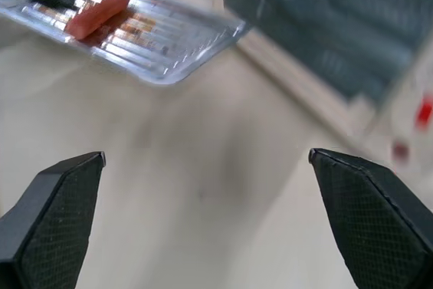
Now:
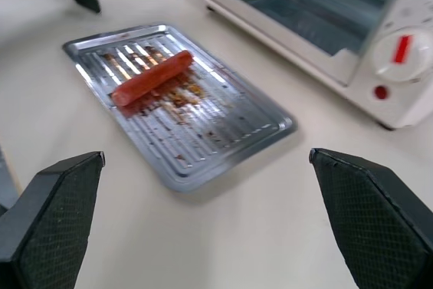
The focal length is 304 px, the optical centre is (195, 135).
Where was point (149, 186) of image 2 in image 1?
[136, 230]
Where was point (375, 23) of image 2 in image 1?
[400, 74]
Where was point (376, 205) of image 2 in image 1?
on the gripper
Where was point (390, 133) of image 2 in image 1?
hidden
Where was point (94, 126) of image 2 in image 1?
hidden
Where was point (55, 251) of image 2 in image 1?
on the gripper
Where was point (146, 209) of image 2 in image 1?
[129, 257]
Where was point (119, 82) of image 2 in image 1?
moved
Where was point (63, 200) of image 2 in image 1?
on the gripper
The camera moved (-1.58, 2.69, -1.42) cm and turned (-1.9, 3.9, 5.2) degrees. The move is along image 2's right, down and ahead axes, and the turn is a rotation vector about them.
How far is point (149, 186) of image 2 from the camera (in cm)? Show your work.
Same point in image 1: (136, 230)
Lens distortion: small
Without the rotation = (136, 230) rotated by (1.9, -3.9, -5.2) degrees = (123, 226)
Shift in y = 226 - 186 = 40 px
Pixels from centre = 226 - 135 = 91 px
Depth = (focal length * move down - pixels from centre * move ahead) / shift = (304 * 2.69 - 91 * (-1.42)) / 40 = (817.76 - (-129.22)) / 40 = 946.98 / 40 = 23.7 cm
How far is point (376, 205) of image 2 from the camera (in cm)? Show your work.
Same point in image 1: it moves with the camera, so can't triangulate
Depth by eye: about 6.9 cm
